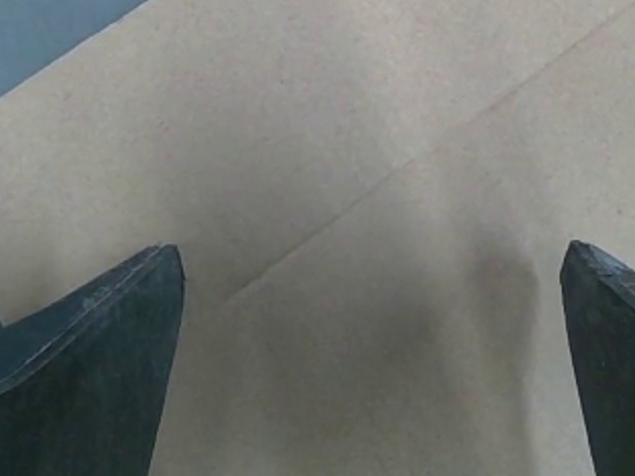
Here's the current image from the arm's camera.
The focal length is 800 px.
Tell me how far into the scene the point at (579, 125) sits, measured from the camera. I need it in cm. 16.9
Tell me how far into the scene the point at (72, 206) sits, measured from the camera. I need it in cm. 15.7
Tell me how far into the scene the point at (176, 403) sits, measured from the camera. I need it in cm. 15.6
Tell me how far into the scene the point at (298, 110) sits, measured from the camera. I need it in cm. 16.4
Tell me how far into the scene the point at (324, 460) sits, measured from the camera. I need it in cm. 15.8
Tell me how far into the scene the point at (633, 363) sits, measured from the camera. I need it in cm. 10.8
